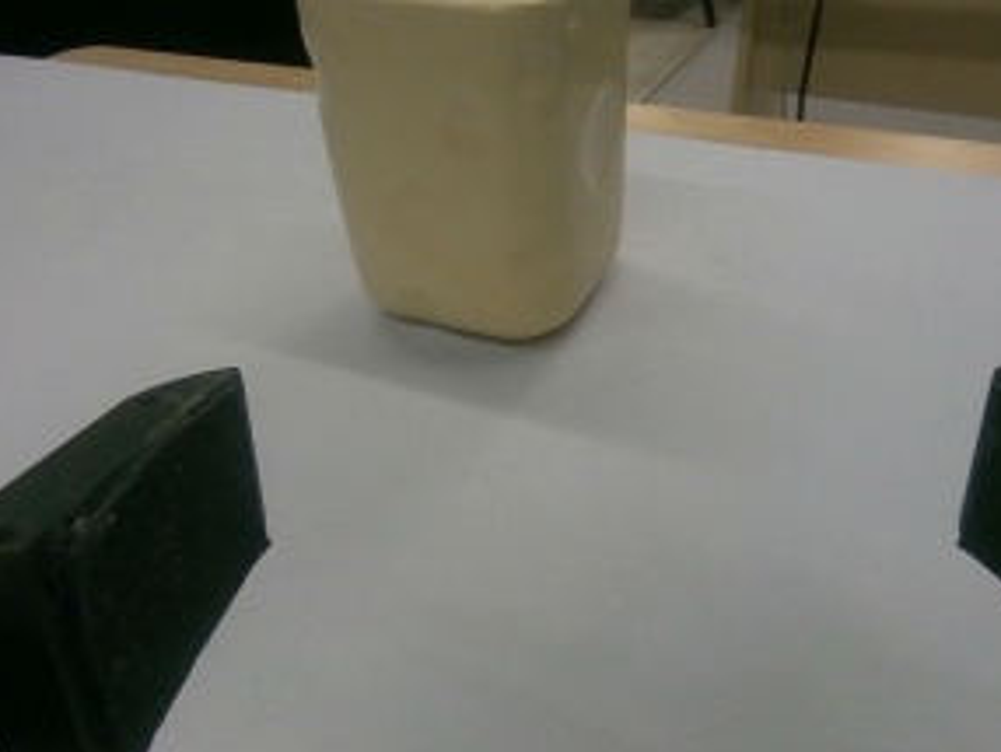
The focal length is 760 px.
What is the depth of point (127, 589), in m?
0.066
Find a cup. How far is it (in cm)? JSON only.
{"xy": [474, 159], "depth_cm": 22.1}
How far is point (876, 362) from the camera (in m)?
0.259
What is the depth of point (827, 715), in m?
0.165
